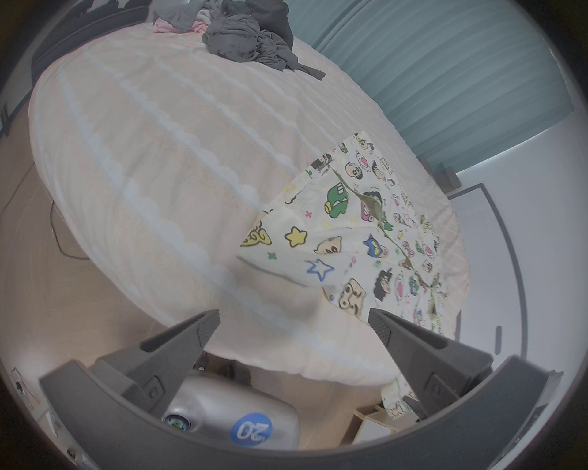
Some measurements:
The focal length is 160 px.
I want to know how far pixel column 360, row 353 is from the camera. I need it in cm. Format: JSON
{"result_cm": 17.8}
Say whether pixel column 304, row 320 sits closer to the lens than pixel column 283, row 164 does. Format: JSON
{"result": true}
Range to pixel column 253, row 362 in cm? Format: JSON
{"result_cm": 14.6}
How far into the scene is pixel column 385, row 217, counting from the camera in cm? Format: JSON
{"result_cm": 28.8}
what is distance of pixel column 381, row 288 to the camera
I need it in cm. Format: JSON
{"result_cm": 21.8}
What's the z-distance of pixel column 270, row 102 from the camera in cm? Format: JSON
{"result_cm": 22.3}
